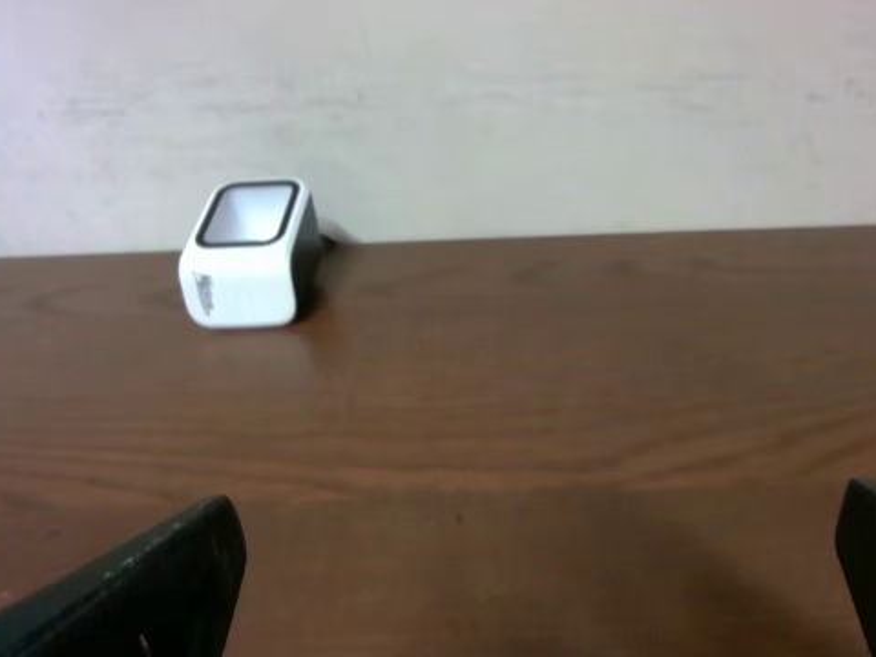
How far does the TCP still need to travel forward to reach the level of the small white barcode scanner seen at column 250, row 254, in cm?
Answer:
35.3 cm
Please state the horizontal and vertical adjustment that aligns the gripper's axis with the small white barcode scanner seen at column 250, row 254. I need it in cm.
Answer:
Left by 21.1 cm / down by 6.4 cm
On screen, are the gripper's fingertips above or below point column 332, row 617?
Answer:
Above
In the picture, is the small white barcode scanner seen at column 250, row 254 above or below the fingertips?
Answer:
Above
